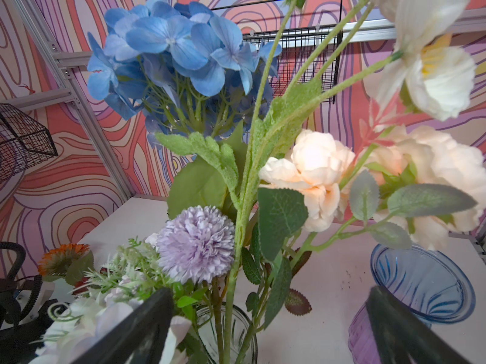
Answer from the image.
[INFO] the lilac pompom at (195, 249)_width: 0.057 m
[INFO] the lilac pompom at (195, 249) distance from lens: 0.151 m
